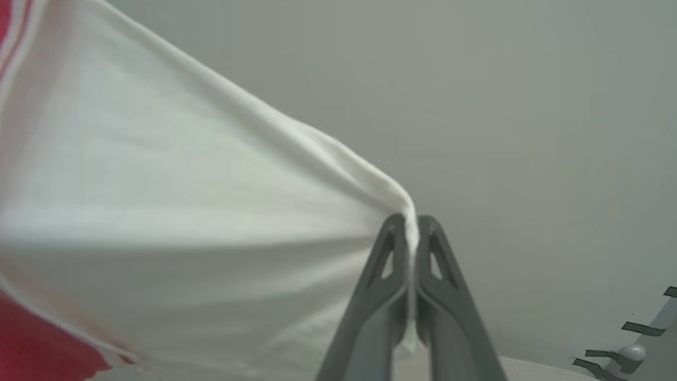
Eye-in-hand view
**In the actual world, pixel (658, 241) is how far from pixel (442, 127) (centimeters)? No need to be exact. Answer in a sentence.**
The distance of pixel (658, 241) from pixel (442, 127) is about 35cm.

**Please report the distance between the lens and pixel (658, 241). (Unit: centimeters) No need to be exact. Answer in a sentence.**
Pixel (658, 241) lies at roughly 50cm from the camera.

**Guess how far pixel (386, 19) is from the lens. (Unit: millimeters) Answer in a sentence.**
Pixel (386, 19) appears at a camera distance of 450mm.

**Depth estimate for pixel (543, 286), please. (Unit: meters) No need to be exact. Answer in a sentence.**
Relative to the camera, pixel (543, 286) sits at a depth of 0.60m.

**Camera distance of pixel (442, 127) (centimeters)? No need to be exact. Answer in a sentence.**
Relative to the camera, pixel (442, 127) sits at a depth of 50cm.

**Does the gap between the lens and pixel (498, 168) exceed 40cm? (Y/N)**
Y

